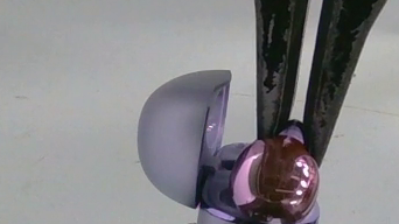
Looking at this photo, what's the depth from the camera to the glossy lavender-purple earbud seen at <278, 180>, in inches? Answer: ~4.1 inches
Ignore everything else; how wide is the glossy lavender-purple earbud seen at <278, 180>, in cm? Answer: ~1.9 centimetres
